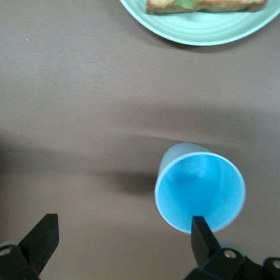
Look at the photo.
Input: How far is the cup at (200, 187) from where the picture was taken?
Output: Seen from the camera, the cup at (200, 187) lies at a depth of 0.269 meters.
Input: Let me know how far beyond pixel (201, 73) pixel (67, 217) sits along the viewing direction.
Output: Subtracting the depth of pixel (201, 73) from that of pixel (67, 217) gives 0.043 meters.
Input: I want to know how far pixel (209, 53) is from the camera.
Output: The distance from the camera to pixel (209, 53) is 0.248 meters.
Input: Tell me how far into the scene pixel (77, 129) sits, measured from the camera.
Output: The range from the camera to pixel (77, 129) is 0.271 meters.
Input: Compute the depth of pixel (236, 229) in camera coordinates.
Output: From the lens, pixel (236, 229) is about 0.294 meters away.
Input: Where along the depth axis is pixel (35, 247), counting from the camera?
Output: In this image, the depth of pixel (35, 247) is roughly 0.118 meters.
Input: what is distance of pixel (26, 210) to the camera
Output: The range from the camera to pixel (26, 210) is 0.296 meters.
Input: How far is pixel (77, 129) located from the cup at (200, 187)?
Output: The straight-line distance between pixel (77, 129) and the cup at (200, 187) is 0.163 meters.
